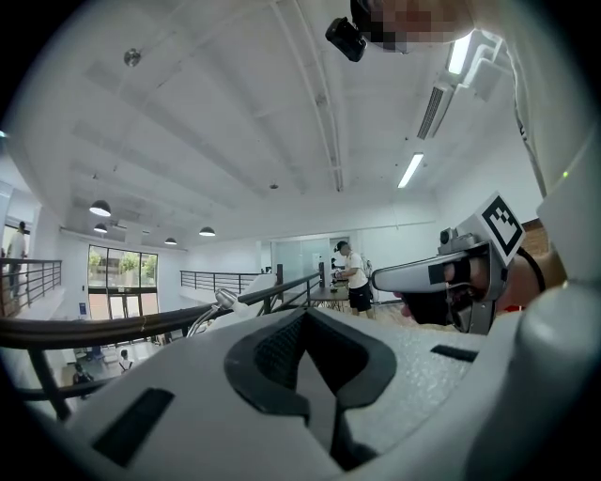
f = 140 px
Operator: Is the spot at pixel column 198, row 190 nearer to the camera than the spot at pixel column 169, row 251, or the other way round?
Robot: spot at pixel column 198, row 190
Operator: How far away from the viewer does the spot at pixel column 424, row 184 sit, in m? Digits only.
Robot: 3.31
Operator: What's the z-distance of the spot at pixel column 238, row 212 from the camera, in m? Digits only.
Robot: 5.53
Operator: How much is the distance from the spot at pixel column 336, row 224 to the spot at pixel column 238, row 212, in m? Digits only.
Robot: 3.97
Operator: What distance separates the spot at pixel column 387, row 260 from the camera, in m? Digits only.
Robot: 3.70
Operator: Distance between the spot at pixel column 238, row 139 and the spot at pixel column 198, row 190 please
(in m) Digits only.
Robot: 2.56
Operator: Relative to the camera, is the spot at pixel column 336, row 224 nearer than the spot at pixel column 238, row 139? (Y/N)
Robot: N
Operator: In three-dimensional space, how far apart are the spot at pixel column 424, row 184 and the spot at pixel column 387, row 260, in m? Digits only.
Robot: 2.62
